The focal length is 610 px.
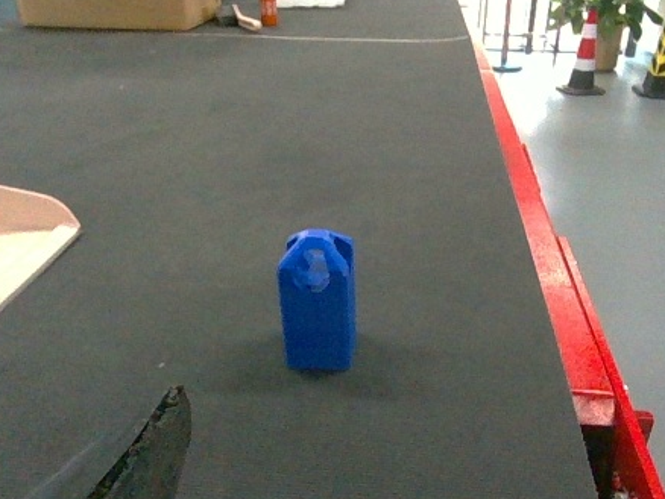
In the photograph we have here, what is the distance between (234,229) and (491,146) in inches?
15.63

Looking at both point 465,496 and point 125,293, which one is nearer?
point 465,496

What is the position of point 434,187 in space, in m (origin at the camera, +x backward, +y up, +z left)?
(-0.711, 0.074, -0.122)

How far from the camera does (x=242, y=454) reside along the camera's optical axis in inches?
14.54

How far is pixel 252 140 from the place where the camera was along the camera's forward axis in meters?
0.87

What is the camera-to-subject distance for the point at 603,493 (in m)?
0.38

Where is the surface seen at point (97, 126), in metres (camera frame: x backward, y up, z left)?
(-0.932, 0.185, 0.349)

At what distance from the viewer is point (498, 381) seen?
41.1 centimetres

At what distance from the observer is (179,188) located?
0.72 metres

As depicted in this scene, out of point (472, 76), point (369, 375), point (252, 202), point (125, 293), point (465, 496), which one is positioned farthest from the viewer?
point (472, 76)

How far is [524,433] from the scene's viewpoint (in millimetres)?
371

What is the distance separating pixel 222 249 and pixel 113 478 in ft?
1.70

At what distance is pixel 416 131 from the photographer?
0.89 metres

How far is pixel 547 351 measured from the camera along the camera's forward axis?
1.430 feet

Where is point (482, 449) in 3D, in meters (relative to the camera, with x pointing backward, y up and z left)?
(-0.361, -0.121, -0.090)

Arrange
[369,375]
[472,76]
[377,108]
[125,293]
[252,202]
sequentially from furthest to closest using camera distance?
[472,76]
[377,108]
[252,202]
[125,293]
[369,375]

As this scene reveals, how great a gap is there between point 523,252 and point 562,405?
0.671 feet

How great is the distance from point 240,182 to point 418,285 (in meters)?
0.31

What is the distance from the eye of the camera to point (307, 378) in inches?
16.67

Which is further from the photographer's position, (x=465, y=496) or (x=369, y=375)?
(x=369, y=375)

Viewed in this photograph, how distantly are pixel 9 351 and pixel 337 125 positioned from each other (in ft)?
1.90

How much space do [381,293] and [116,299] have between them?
0.22 metres
